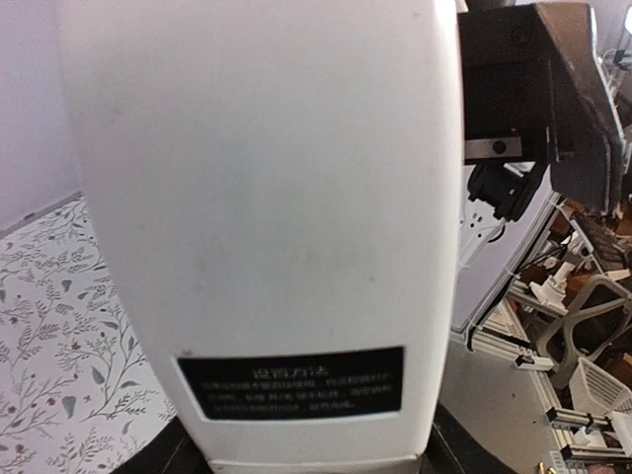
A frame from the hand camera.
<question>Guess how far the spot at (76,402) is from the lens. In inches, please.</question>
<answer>12.1</answer>
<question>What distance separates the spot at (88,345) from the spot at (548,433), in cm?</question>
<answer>88.3</answer>
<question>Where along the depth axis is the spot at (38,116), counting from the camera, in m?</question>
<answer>0.484</answer>
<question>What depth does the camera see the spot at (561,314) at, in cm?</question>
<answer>105.5</answer>
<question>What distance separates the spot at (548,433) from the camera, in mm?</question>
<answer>515</answer>
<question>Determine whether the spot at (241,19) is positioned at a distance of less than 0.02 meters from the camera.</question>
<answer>No</answer>
